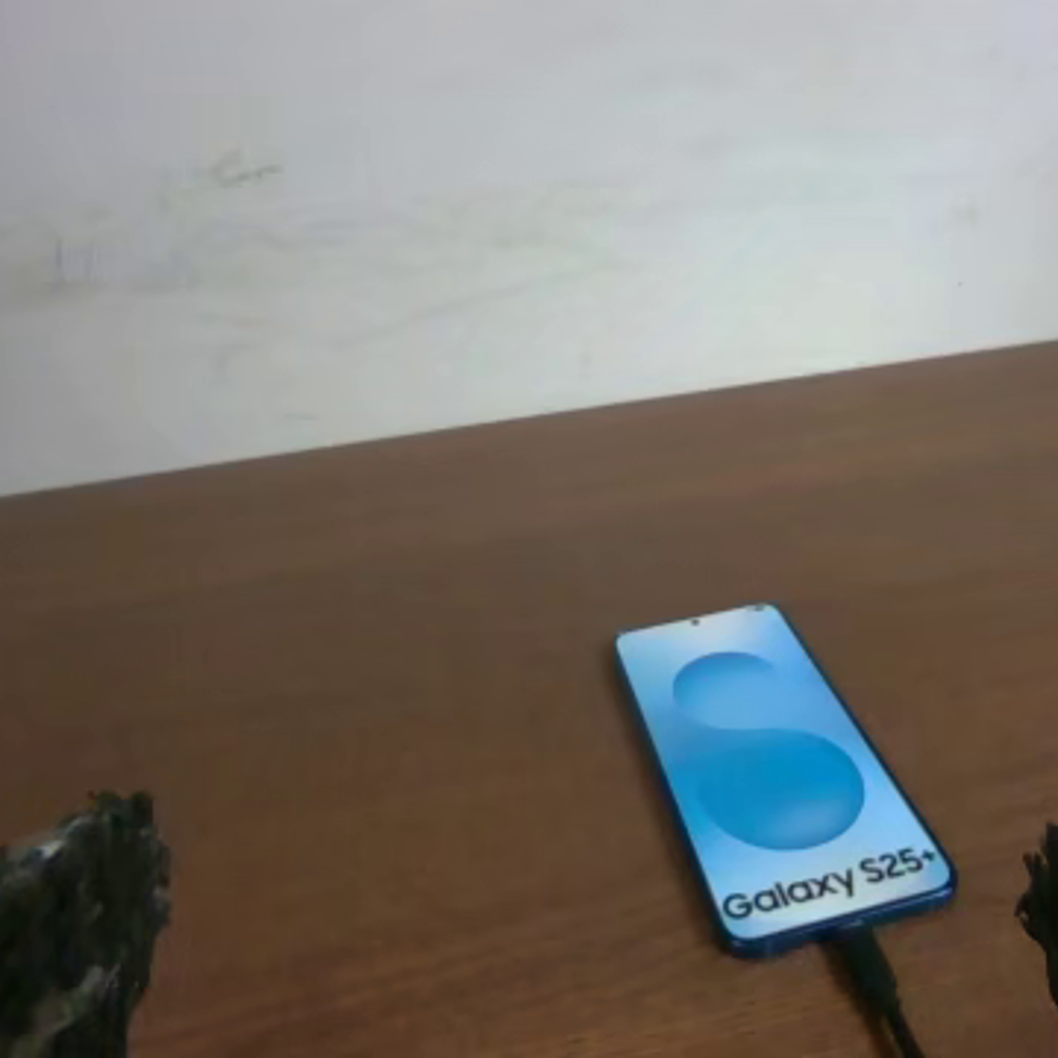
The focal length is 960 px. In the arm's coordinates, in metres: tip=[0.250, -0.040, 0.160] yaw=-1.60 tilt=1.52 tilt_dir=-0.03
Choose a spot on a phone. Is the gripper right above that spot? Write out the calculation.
Phone: at (821, 856)
Where the gripper would land: below the image
Error right in the image: about 0.053 m
Error up in the image: about 0.145 m
Image right, in the arm's axes = (cos(yaw), sin(yaw)) = (cos(-1.60), sin(-1.60)) = (-0.029, -1.000)
Image up, in the arm's axes = (-sin(yaw), cos(yaw)) = (1.000, -0.029)
Move = error right * image right + error up * image up = 0.053 * (-0.029, -1.000) + 0.145 * (1.000, -0.029) = (0.143, -0.057) m
Goal = tip + move = (0.250, -0.040) + (0.143, -0.057) = (0.393, -0.097) m
Length of the move = sqrt(0.143^2 + (-0.057)^2) = 0.154 m
Lined up (within 0.02 m)? 0.154 >= 0.02, so no
